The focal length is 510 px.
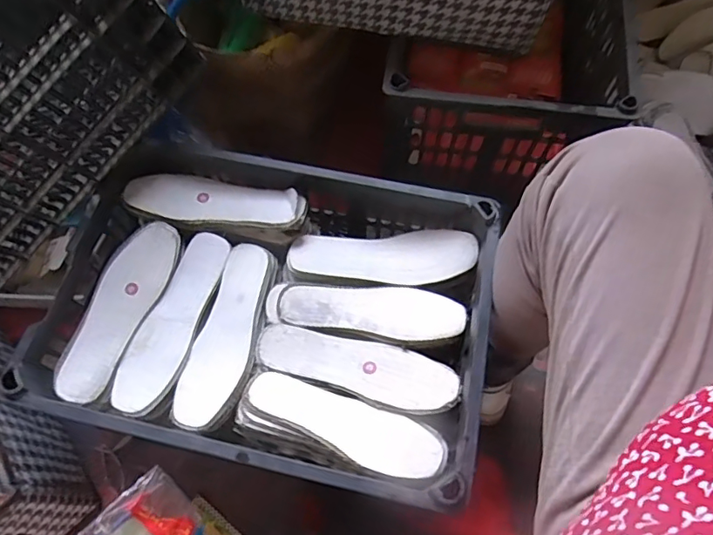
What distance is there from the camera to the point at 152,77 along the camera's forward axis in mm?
581

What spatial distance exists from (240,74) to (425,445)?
2.050 feet

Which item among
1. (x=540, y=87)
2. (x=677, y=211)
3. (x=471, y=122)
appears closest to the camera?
(x=677, y=211)

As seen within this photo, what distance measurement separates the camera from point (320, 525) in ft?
2.397

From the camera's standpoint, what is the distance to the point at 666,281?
1.217 feet

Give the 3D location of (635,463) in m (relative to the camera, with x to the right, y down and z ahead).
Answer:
(0.138, 0.097, 0.253)

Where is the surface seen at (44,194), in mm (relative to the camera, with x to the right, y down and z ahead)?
(-359, -84, 585)

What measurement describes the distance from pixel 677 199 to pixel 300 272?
40.8 cm

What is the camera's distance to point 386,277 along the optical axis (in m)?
0.638

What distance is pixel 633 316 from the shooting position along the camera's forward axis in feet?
1.206

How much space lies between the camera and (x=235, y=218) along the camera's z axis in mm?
645

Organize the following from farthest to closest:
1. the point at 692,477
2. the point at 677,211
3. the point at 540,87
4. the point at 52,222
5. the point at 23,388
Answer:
1. the point at 540,87
2. the point at 52,222
3. the point at 23,388
4. the point at 677,211
5. the point at 692,477

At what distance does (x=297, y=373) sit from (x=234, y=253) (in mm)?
172

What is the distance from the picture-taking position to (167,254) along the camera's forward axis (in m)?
0.633

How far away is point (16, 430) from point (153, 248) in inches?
11.01

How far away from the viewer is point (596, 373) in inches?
14.72

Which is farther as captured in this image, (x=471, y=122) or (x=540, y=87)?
(x=540, y=87)

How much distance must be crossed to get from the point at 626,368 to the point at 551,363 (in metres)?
0.074

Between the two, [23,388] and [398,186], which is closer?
[23,388]

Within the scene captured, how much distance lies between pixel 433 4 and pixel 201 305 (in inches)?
19.06

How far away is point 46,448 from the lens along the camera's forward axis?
67.3 cm

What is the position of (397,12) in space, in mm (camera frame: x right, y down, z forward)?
(54, -341, 682)

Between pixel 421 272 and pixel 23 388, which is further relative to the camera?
pixel 421 272
